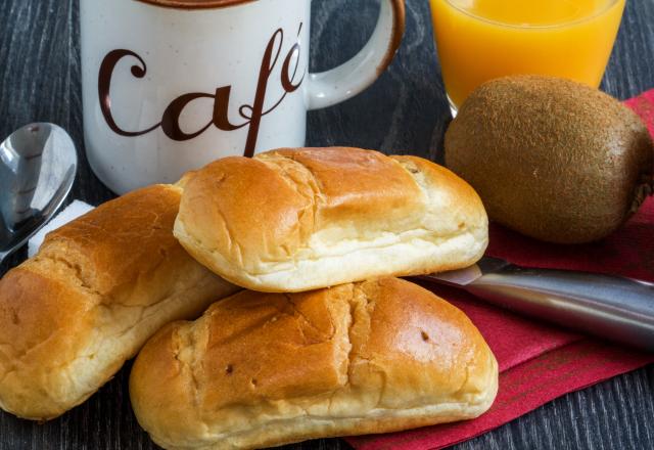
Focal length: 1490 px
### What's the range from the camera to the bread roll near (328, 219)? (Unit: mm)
528 mm.

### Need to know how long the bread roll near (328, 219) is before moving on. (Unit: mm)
110 mm.

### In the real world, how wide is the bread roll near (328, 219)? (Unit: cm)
4.8 cm.

